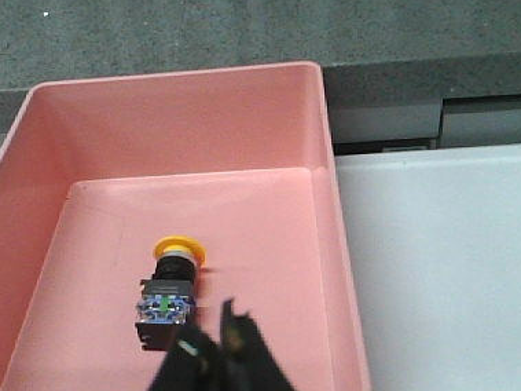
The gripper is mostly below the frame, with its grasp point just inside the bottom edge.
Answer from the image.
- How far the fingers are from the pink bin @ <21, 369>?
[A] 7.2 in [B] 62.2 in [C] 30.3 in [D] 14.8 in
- D
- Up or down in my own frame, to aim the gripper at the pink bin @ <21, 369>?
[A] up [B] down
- B
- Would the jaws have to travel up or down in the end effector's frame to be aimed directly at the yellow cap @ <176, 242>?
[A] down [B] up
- A
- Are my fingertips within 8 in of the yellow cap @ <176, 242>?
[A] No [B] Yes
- A
